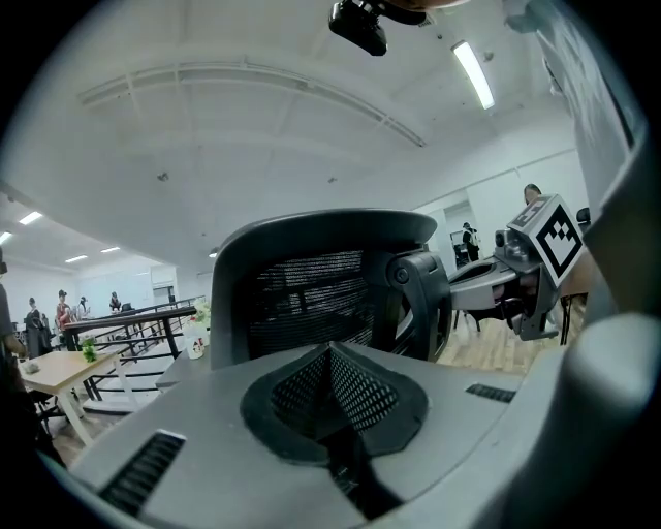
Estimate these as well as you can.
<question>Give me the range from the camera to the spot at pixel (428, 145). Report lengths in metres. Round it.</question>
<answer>2.4 m.</answer>
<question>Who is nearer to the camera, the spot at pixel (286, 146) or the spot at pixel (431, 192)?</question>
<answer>The spot at pixel (286, 146).</answer>
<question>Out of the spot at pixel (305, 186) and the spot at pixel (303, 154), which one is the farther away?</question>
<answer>The spot at pixel (305, 186).</answer>
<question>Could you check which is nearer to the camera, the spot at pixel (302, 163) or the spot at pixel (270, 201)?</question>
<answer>The spot at pixel (302, 163).</answer>
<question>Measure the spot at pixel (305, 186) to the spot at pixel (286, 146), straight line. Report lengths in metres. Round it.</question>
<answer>1.2 m.</answer>
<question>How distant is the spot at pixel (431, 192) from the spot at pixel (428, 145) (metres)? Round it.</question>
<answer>1.0 m.</answer>
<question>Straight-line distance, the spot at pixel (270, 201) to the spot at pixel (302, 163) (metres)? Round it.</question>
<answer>1.3 m.</answer>
